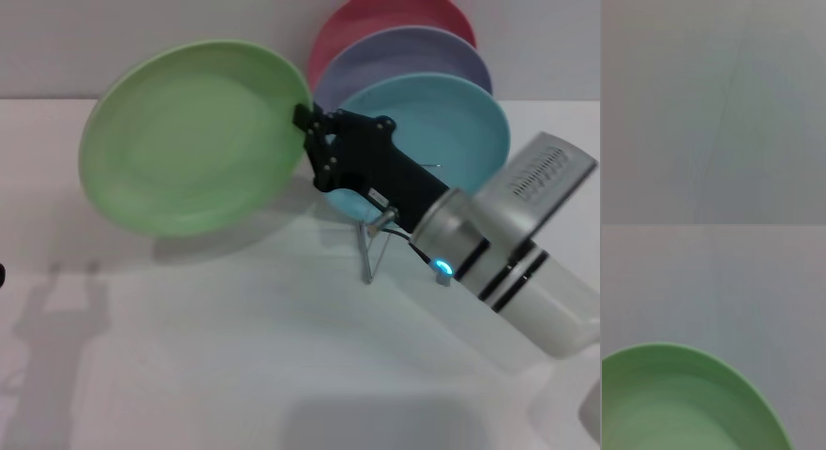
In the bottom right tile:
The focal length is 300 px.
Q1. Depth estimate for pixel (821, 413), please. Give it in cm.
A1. Around 28.7 centimeters

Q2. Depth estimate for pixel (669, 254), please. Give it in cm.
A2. Around 34.4 centimeters

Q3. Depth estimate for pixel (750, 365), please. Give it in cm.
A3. Around 30.5 centimeters

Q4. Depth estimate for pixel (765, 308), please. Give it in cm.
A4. Around 30.9 centimeters

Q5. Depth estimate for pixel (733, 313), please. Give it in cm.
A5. Around 31.6 centimeters

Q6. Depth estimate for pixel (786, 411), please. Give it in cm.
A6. Around 29.3 centimeters

